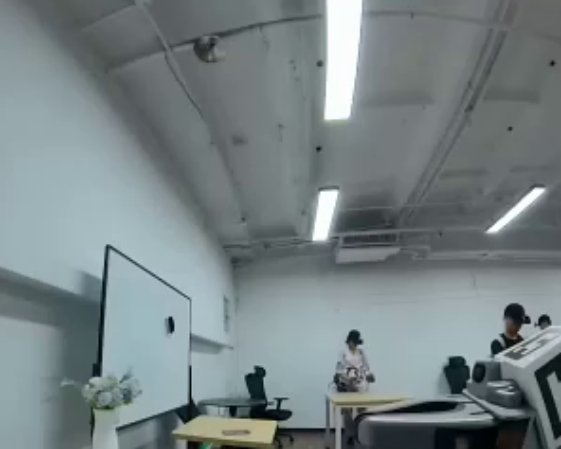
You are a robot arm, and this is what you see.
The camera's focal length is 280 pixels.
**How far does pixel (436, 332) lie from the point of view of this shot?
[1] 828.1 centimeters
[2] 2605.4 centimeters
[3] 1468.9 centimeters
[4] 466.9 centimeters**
[4] 466.9 centimeters

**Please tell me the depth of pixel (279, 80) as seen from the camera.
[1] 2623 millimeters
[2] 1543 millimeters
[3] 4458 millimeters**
[1] 2623 millimeters

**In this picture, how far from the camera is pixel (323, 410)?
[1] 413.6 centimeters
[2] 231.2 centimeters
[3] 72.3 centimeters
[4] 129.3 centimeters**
[1] 413.6 centimeters

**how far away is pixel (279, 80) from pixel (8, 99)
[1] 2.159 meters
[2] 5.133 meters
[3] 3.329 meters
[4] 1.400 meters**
[1] 2.159 meters

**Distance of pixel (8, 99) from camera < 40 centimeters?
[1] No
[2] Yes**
[1] No

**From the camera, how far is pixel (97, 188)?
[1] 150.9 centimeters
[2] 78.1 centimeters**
[1] 150.9 centimeters

